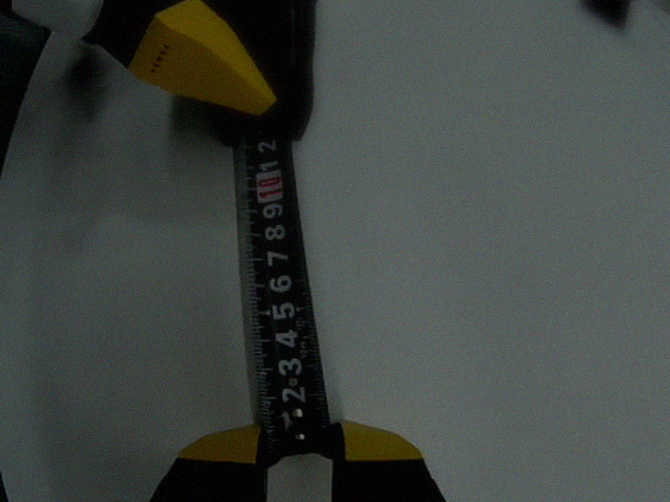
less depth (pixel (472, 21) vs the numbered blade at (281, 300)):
the numbered blade at (281, 300)
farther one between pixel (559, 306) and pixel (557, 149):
pixel (557, 149)
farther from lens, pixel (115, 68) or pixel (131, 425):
pixel (115, 68)
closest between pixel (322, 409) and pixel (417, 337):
pixel (322, 409)
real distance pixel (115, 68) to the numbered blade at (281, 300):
17.5 centimeters
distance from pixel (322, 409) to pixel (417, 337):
5.3 centimeters
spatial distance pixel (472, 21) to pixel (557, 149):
11.2 centimeters
